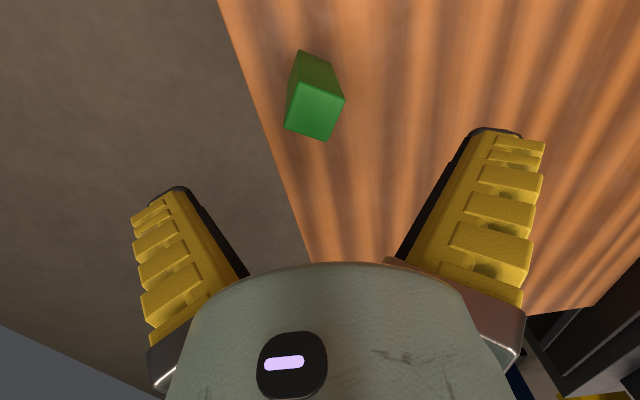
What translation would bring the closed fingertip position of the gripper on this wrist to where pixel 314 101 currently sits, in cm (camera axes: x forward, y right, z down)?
(3.4, -0.5, -5.1)

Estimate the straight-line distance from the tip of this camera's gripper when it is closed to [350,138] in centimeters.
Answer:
16.3

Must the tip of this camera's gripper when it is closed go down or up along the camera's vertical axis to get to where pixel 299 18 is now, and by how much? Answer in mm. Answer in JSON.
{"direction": "up", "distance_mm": 132}

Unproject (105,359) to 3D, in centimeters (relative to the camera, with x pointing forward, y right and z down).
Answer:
(256.0, -207.2, 154.0)

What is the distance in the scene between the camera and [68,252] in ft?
5.211

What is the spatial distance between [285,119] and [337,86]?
0.041m

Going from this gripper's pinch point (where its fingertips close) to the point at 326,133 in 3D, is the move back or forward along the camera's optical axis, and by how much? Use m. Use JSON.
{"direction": "forward", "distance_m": 0.048}

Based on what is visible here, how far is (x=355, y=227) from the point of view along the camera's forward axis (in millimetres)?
351

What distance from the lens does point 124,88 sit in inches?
40.50

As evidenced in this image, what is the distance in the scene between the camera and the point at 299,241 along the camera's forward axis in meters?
1.655

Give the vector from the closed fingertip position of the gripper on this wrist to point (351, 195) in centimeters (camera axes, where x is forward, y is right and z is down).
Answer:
(19.8, 3.5, 0.0)

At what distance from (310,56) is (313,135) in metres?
0.082

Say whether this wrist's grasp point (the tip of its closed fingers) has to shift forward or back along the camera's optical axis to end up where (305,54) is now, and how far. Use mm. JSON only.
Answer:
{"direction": "forward", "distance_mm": 87}

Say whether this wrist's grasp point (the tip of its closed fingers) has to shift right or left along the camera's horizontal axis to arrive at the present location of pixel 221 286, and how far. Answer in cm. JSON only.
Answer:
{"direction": "left", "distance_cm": 2.8}

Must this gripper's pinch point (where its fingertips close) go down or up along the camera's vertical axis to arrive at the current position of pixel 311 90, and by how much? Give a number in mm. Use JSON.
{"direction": "up", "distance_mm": 56}

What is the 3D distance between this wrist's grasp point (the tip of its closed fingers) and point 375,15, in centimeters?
16.5

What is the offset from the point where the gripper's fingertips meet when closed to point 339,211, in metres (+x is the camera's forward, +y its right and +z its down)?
(0.213, 0.022, 0.020)

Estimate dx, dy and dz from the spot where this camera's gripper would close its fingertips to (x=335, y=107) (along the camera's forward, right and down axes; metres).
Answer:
(0.037, 0.007, -0.049)

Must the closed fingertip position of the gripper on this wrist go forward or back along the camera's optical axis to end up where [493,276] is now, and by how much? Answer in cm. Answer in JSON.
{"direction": "back", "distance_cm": 5.7}

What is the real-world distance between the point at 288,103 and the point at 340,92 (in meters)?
0.033
